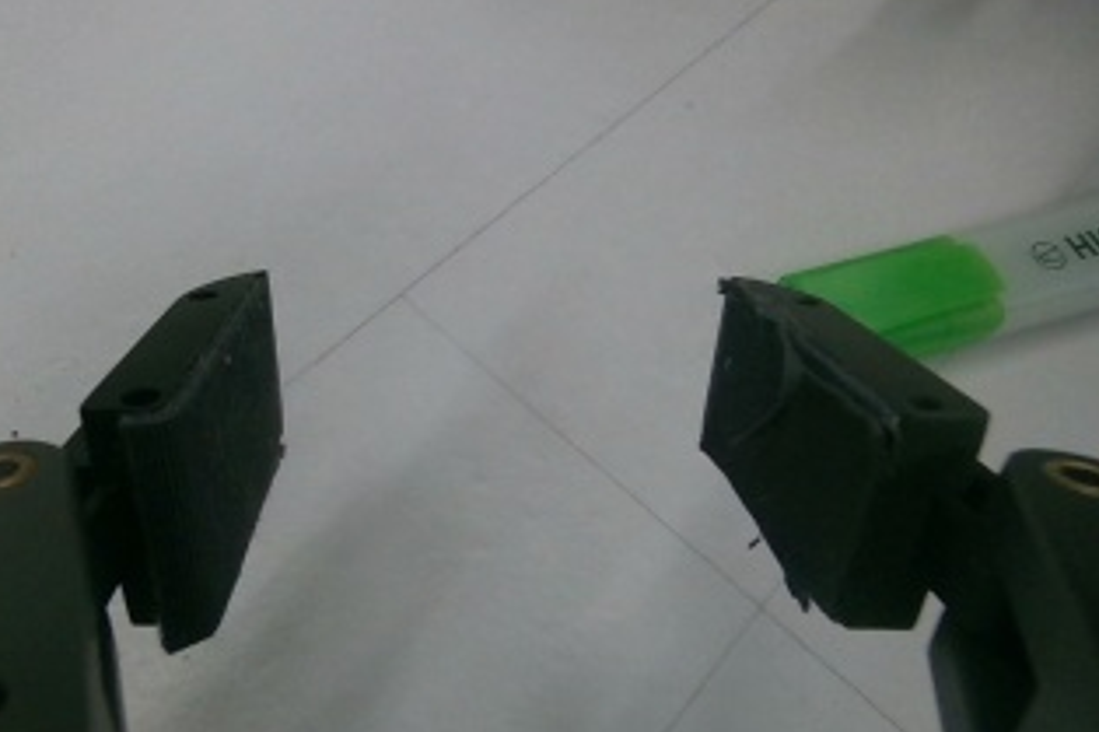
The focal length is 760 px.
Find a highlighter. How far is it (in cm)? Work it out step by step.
Pixel: (995, 274)
Edge pixels: (982, 227), (1010, 335)
Size in pixels = sqrt((1010 - 982)^2 + (335 - 227)^2) = 112 px
True size ≈ 2.4 cm
Distance from the camera = focal length * true size / size in pixels = 760 * 2.4 / 112 = 16.3 cm
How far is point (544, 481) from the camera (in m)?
0.144
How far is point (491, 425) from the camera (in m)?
0.149
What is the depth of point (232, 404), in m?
0.093
